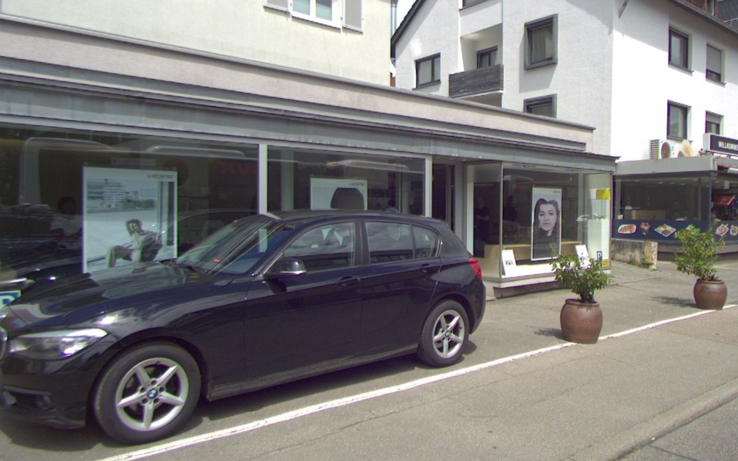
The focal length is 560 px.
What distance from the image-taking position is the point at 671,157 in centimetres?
1633

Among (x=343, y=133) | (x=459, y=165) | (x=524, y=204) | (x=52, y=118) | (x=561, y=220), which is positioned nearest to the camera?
(x=52, y=118)

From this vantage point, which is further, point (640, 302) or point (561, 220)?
point (561, 220)

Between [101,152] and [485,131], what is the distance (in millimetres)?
7450

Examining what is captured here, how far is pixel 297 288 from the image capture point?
13.8ft

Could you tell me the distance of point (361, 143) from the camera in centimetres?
717

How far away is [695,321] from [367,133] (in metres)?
5.06

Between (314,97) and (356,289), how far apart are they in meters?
3.73

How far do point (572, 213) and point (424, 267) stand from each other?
789 cm

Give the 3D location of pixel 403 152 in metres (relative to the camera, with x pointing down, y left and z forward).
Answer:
(-1.03, -0.47, 7.62)

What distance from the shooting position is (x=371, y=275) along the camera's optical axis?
188 inches

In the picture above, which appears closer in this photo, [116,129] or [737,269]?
[116,129]

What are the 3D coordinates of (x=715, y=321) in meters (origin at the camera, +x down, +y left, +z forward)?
(1.19, -4.71, 7.39)

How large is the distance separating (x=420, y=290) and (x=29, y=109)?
3741 millimetres

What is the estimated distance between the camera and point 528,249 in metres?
10.2

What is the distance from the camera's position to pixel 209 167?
1257cm

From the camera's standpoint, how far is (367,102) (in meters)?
8.08

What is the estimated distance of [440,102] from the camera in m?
8.95

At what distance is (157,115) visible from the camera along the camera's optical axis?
5690 millimetres

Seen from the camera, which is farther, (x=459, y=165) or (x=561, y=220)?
(x=561, y=220)

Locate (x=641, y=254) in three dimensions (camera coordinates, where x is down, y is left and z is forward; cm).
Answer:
(57, -678, 1361)

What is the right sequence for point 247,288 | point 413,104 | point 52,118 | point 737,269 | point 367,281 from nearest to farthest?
point 247,288, point 367,281, point 52,118, point 413,104, point 737,269

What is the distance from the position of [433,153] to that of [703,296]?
4.93 metres
